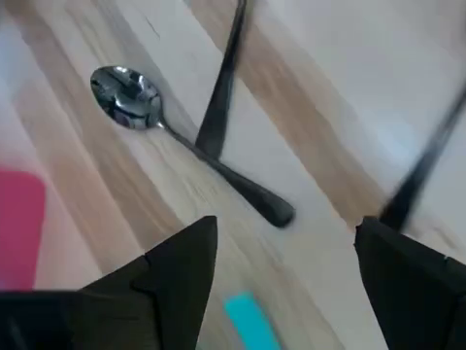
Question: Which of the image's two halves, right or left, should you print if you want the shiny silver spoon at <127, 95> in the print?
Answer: left

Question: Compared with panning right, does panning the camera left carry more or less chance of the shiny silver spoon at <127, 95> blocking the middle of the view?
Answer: more

